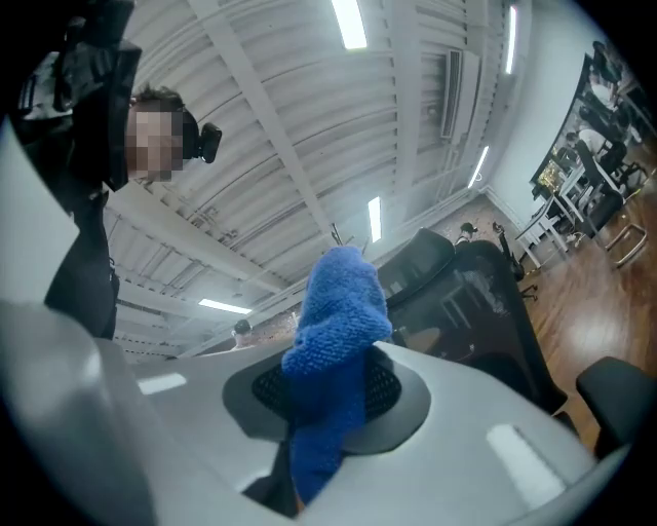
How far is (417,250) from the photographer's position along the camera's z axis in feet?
1.48

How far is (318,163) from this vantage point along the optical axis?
5.750 ft

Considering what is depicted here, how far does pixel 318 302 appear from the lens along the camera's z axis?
91mm

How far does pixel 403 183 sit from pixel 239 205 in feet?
8.46

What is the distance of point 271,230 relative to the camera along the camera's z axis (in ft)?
7.47

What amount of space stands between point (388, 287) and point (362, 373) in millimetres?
482

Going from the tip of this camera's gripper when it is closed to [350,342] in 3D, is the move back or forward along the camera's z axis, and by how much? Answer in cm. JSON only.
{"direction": "back", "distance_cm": 3.3}

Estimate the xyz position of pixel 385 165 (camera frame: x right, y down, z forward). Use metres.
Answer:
(0.859, -1.496, 2.151)

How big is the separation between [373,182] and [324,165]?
3.077ft

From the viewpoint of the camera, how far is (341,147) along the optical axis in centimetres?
167.7

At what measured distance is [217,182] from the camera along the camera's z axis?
1.37 metres

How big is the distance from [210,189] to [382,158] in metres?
2.32

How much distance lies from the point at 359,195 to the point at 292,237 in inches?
53.34

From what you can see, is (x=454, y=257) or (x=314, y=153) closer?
(x=454, y=257)

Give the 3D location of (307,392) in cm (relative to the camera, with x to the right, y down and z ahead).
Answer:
(-1.3, 7.3, 7.0)

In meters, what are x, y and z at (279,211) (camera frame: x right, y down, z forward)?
(-0.720, -0.703, 2.076)

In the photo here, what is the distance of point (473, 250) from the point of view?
0.33m

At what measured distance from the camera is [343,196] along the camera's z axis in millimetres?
2354

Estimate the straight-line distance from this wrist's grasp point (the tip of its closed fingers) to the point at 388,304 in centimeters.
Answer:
47.1

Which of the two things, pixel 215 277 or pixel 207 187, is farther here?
pixel 215 277

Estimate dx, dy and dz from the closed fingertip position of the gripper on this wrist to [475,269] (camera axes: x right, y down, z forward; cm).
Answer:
(38.7, -3.0, 21.3)

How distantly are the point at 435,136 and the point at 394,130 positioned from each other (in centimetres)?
86.3

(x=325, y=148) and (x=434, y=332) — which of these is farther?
(x=325, y=148)

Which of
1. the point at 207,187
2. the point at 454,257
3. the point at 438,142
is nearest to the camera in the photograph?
the point at 454,257

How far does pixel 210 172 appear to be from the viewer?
1.25 m

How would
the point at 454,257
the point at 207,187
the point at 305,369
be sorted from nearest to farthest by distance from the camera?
the point at 305,369, the point at 454,257, the point at 207,187

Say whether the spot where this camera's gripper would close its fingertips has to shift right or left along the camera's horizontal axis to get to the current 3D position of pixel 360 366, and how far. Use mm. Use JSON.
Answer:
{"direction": "right", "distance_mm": 24}
